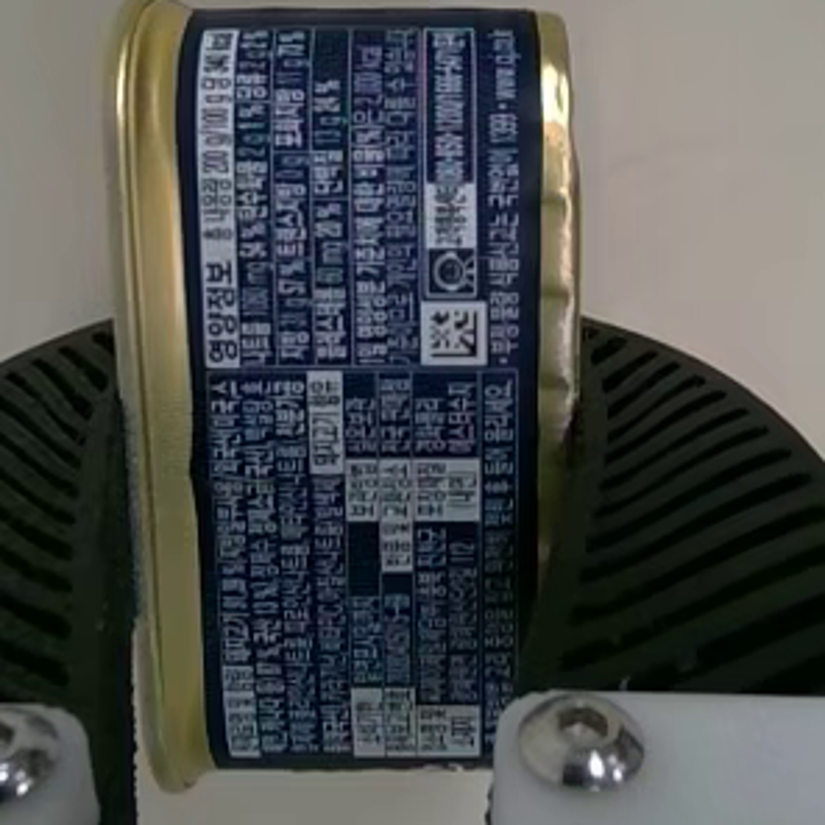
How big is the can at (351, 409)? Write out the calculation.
Actual span ≈ 8.1 cm
Endpoints: (338, 11), (364, 766)
Span in the image = sqrt((364 - 338)^2 + (766 - 11)^2) = 755 px
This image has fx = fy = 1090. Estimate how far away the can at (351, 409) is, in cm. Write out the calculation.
Distance from the camera = focal length * actual span / span in the image = 1090 * 8.1 / 755 = 11.7 cm
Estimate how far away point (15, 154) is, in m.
0.229
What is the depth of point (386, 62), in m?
0.111
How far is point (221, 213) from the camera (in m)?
0.111
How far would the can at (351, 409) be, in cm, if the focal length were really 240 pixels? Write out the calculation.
Distance from the camera = focal length * actual span / span in the image = 240 * 8.1 / 755 = 2.6 cm
